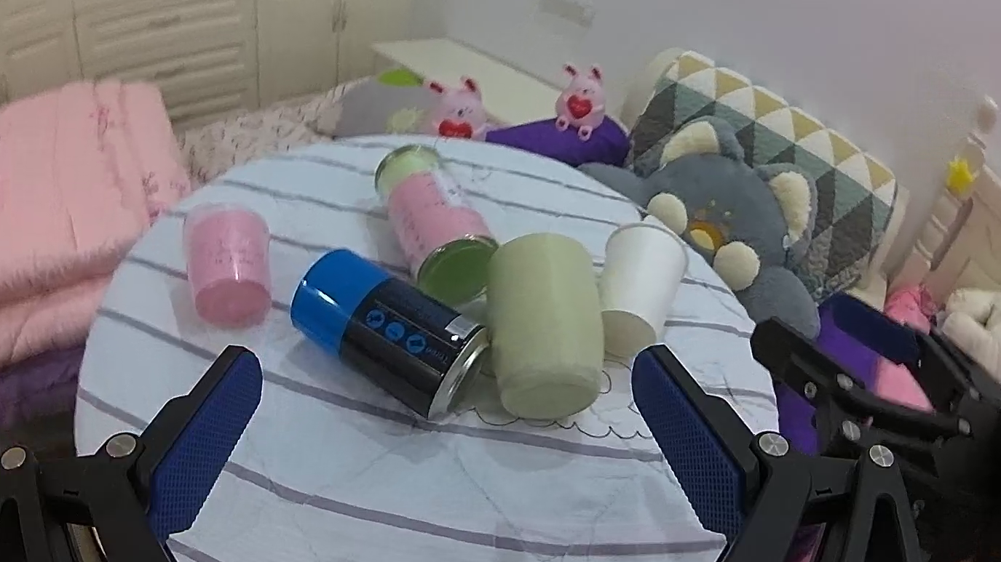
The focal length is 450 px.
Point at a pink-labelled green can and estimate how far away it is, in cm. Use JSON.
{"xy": [447, 242], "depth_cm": 30.2}
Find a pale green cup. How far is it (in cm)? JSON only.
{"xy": [540, 291], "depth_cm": 26.7}
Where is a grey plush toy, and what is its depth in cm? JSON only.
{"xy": [746, 219], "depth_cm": 72.0}
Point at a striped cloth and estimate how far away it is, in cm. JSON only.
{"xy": [362, 541], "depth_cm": 18.5}
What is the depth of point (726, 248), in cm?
73.3
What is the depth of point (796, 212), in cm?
68.1
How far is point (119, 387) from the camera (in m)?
0.225
